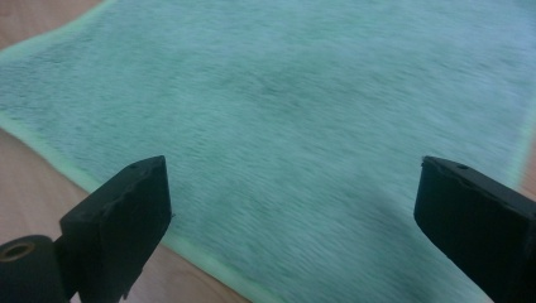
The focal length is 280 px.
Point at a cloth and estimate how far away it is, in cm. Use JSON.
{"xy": [304, 95], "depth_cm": 14.5}
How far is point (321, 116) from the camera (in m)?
0.14
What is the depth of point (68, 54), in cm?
16.7
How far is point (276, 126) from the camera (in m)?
0.14
